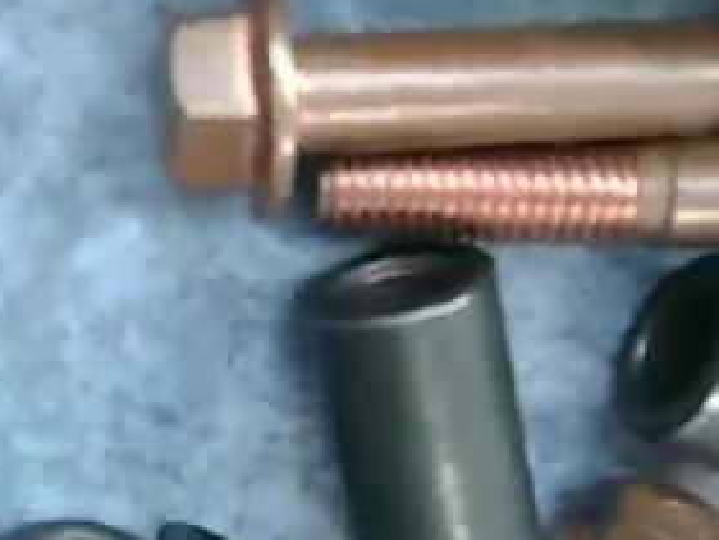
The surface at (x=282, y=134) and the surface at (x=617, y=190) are 31 mm apart.
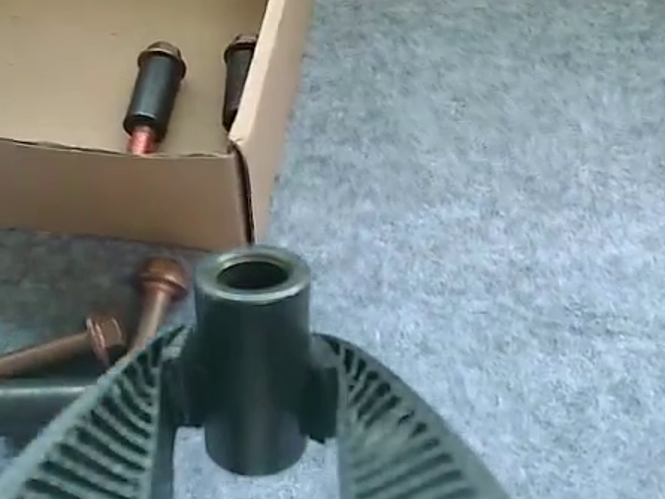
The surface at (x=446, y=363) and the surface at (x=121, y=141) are 159 mm apart.
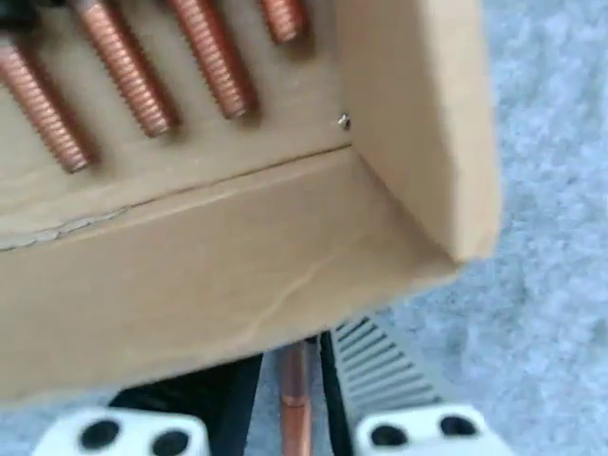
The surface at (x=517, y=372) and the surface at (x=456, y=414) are 58 mm apart.
